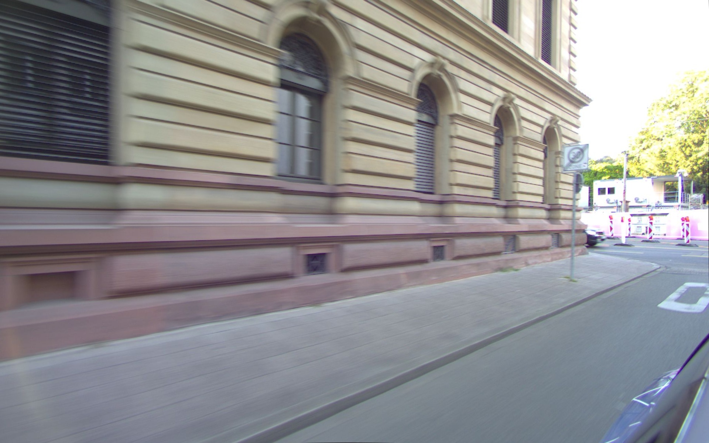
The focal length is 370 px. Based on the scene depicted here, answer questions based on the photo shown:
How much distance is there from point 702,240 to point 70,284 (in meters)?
28.2

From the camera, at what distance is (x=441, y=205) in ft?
28.4

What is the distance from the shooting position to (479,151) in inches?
364

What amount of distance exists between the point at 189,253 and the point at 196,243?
157mm

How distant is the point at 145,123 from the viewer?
4272 mm

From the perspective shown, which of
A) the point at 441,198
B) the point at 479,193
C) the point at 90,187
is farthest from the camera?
the point at 479,193

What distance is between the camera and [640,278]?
9200 mm

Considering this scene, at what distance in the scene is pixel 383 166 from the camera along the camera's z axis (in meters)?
6.90

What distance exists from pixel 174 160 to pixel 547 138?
495 inches

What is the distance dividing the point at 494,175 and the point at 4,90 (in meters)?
10.5

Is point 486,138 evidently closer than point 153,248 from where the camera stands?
No

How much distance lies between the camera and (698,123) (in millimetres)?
48297

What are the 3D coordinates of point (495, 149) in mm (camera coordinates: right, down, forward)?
(4254, -1902, 10721)

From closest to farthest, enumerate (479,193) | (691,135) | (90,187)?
(90,187)
(479,193)
(691,135)

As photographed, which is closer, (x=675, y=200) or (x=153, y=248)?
(x=153, y=248)

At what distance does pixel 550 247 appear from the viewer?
11.8m

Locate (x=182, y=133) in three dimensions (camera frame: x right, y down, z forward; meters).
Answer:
(-2.07, -1.00, 4.54)

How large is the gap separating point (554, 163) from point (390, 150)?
8775 mm

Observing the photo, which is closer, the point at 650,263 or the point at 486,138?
the point at 486,138

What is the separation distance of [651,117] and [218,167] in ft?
198

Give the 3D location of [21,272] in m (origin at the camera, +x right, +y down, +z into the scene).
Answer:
(-3.18, 0.52, 3.56)

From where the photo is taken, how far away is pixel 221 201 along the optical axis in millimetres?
4839

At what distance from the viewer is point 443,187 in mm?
8753
